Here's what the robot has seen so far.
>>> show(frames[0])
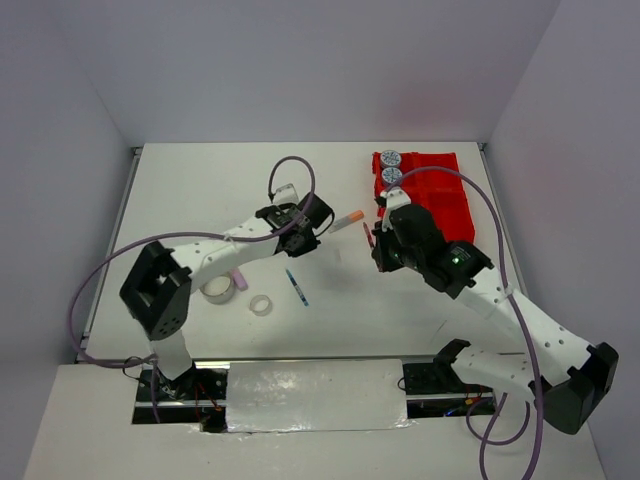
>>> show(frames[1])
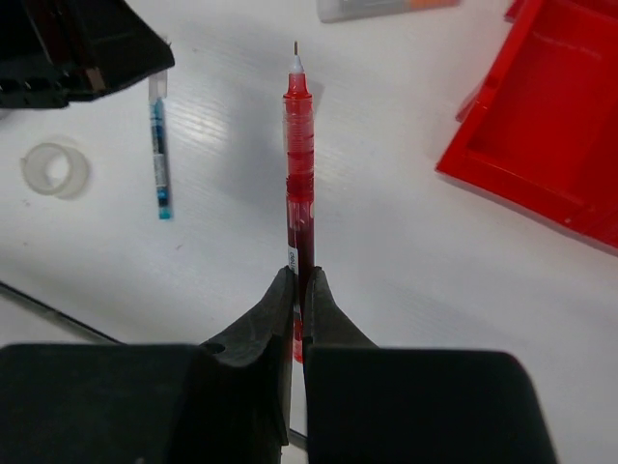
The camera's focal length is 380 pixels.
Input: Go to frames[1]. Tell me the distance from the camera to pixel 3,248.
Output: Approx. 37.3 centimetres.
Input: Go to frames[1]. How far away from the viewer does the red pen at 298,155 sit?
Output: Approx. 12.2 centimetres.
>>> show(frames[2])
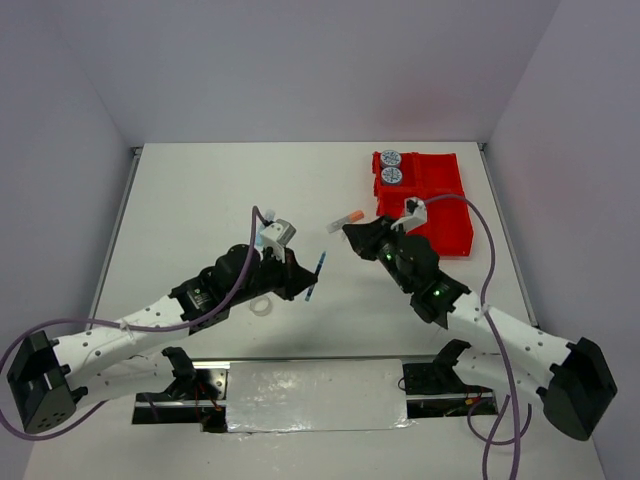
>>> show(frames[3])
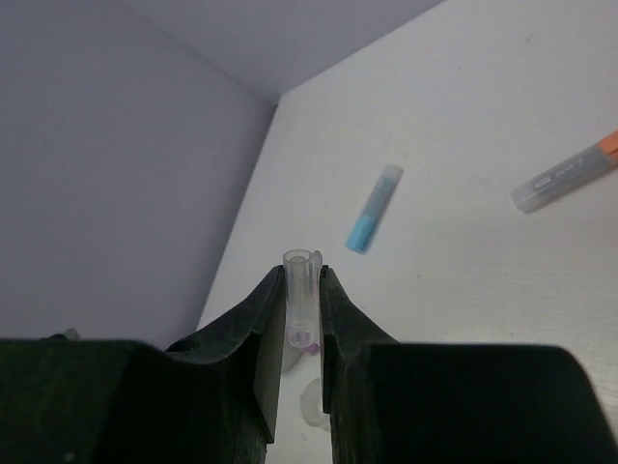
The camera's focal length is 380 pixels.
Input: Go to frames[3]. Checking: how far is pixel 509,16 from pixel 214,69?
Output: Approx. 63.0 centimetres.
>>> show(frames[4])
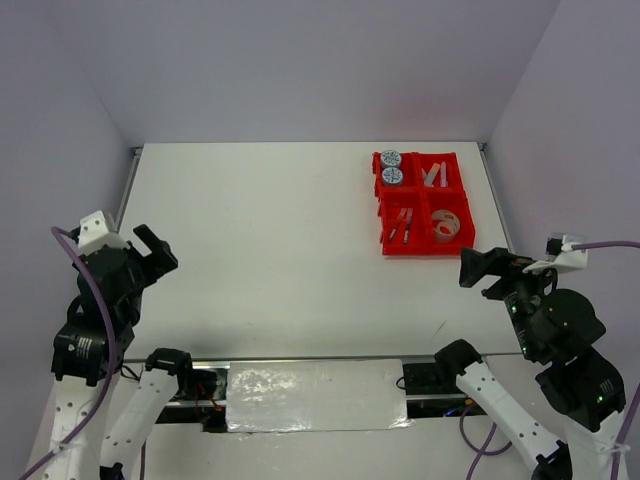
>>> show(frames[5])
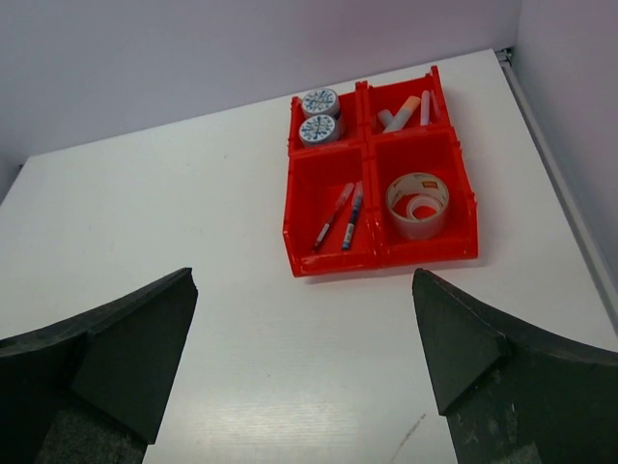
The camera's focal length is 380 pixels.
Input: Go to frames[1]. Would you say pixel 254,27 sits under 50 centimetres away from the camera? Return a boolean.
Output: True
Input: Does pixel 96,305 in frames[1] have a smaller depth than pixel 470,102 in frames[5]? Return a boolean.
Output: True
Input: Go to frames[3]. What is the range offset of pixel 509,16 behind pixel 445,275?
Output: Approx. 6.8 centimetres.
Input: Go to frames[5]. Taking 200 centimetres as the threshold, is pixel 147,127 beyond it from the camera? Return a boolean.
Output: False
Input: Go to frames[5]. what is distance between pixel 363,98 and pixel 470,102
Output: Approx. 19.2 centimetres.
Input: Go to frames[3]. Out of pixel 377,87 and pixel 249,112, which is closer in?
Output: Pixel 377,87.
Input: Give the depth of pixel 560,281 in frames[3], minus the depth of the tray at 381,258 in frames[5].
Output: -20.1 centimetres.
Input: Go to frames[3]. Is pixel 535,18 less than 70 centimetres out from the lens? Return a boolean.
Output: True
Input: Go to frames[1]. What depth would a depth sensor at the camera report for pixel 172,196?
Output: Approx. 34.9 centimetres.
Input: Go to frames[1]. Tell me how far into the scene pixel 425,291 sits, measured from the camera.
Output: Approx. 32.5 centimetres.
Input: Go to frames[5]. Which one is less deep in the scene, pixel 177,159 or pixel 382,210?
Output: Pixel 382,210.
